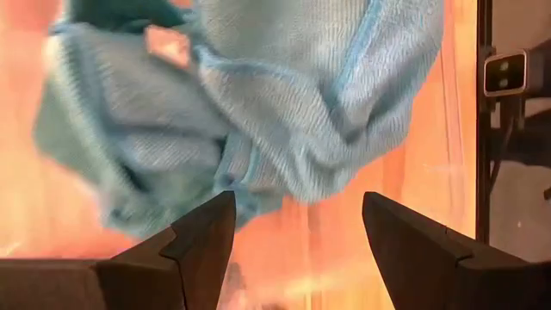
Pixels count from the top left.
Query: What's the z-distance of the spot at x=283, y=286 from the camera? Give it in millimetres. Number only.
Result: 307
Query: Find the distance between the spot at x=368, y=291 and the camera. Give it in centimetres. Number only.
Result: 33.3
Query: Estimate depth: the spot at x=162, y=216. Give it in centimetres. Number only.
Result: 15.9
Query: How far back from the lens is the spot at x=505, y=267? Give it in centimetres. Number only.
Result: 5.4
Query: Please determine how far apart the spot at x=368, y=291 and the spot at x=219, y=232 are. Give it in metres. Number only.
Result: 0.313
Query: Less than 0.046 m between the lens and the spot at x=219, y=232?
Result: No
